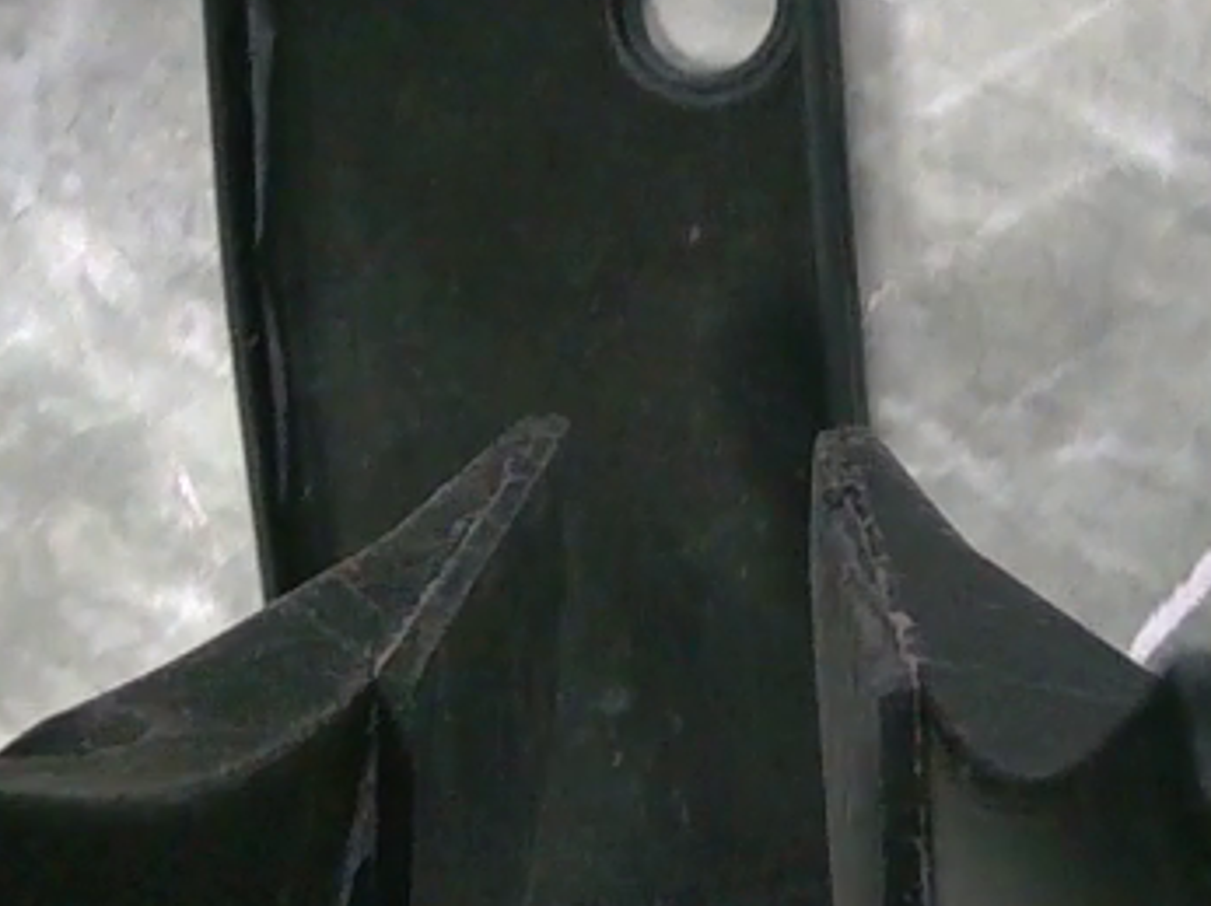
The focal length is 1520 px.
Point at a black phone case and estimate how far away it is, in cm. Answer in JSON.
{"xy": [537, 99], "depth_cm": 18.2}
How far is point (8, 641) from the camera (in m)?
0.21
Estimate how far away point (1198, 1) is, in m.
0.17
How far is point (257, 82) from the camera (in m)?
0.19
